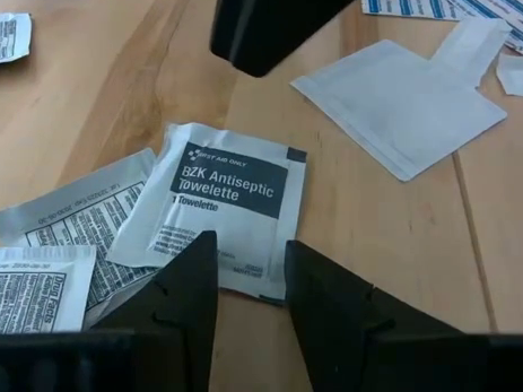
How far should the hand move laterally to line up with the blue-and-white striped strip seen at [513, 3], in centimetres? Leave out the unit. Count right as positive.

13.7

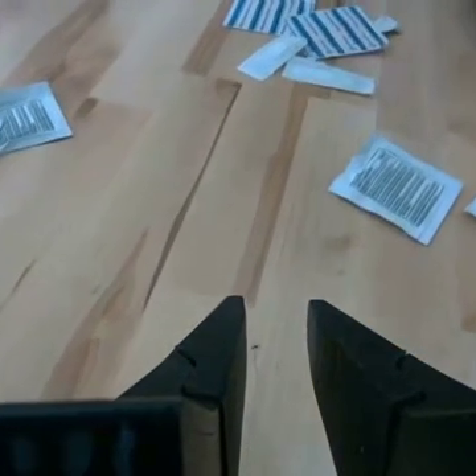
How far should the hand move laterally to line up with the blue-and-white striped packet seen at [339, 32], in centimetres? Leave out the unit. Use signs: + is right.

6.1

